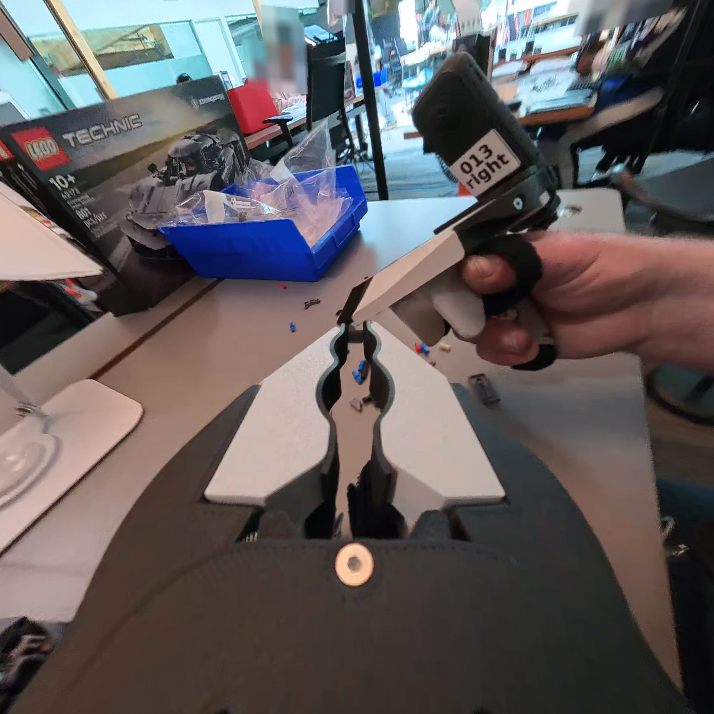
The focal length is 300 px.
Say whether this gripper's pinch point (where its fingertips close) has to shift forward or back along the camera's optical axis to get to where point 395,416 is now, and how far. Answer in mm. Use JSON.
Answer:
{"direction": "back", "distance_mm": 69}

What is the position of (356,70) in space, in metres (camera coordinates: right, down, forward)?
(-0.010, -3.194, 3.335)

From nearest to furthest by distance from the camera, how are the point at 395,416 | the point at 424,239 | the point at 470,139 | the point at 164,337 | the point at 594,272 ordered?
the point at 395,416 < the point at 594,272 < the point at 470,139 < the point at 164,337 < the point at 424,239

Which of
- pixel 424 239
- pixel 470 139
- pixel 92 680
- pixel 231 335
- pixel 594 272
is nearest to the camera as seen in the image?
pixel 92 680

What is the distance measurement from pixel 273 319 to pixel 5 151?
363 millimetres

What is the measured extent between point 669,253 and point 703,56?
1.83 m

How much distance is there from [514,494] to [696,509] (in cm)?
32.8

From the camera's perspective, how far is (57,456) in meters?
0.31

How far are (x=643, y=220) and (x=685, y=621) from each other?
79.86 inches

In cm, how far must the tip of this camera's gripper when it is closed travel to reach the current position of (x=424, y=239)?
39.7

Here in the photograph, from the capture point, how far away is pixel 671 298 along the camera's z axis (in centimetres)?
16.7

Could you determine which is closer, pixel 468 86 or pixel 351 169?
pixel 468 86

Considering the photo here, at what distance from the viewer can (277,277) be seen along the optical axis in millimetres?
489

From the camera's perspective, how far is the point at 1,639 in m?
0.17

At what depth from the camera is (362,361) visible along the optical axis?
0.32 m

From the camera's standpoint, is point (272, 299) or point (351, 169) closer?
point (272, 299)

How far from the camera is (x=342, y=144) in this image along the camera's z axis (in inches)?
92.21

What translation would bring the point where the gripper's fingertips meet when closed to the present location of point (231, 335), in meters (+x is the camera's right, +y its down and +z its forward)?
(-0.173, -0.013, 0.260)

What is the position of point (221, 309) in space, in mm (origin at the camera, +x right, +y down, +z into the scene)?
(-211, -73, 467)

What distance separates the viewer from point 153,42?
16.281ft

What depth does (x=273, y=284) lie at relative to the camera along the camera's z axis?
49.0cm

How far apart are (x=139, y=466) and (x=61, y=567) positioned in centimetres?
8.3

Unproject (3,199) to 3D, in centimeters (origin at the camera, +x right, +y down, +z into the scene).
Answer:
(-37.8, -16.9, 32.0)

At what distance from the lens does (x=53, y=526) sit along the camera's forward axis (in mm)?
261

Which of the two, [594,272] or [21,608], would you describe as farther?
[21,608]

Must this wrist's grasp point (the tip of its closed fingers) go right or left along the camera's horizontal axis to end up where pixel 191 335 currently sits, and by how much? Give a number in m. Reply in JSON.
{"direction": "left", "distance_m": 0.240}

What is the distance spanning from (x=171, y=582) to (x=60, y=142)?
58.6 centimetres
